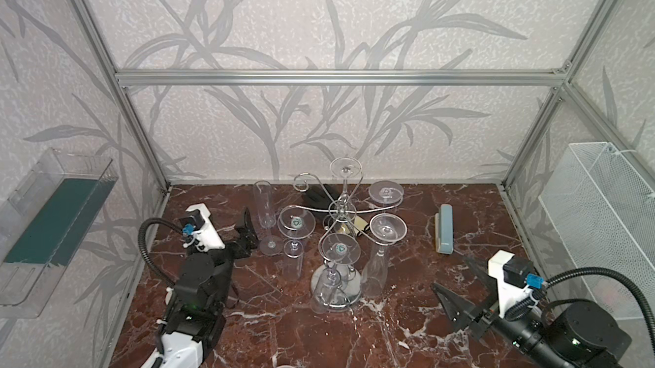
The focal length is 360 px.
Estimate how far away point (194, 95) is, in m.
1.024
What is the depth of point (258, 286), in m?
0.993
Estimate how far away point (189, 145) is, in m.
1.164
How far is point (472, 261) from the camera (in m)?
0.600
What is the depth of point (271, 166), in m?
1.230
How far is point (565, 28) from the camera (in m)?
0.892
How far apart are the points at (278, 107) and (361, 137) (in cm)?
27.9
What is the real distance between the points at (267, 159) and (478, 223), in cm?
70.8
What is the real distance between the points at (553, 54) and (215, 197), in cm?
105.4
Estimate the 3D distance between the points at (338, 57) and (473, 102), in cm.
42.3
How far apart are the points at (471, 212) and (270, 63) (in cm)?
76.3
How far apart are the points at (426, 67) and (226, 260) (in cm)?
73.0
